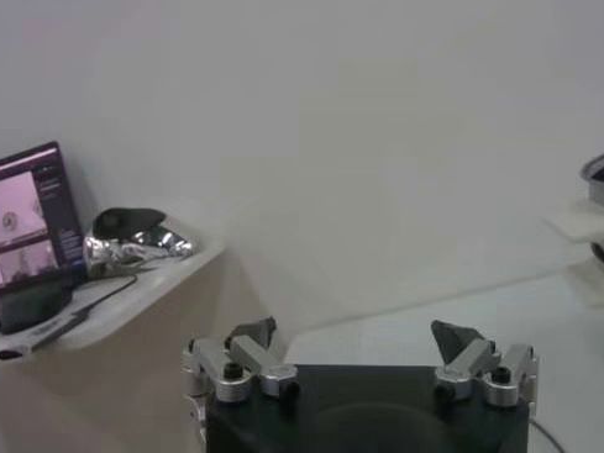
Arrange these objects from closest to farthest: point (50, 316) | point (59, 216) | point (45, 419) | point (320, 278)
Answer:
point (50, 316)
point (320, 278)
point (59, 216)
point (45, 419)

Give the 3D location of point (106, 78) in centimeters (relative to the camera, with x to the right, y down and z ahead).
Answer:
(-34.1, -26.1, 75.1)

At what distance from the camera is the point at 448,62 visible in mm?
607

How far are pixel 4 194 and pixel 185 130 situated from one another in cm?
38.1

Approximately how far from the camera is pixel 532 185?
2.002 ft

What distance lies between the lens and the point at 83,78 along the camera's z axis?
76.2cm

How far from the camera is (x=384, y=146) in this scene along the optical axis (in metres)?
0.653

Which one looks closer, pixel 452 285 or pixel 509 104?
pixel 509 104

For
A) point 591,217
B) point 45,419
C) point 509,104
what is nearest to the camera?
point 591,217

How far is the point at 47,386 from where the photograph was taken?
91.4cm

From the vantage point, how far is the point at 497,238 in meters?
0.637

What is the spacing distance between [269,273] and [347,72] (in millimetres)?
368

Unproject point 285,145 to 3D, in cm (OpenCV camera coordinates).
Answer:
(-2.5, -13.7, 69.2)

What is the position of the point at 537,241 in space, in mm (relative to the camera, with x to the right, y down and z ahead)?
(381, 24, 623)

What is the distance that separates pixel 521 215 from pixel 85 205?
2.565ft

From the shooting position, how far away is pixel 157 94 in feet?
2.405

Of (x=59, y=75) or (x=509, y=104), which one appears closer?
(x=509, y=104)

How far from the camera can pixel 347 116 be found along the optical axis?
2.161ft

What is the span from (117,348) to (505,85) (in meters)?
0.864

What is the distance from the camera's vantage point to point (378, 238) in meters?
0.684

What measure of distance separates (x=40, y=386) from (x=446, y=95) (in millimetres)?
1004

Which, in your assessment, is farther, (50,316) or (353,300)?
(353,300)

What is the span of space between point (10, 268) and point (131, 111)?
38.5cm
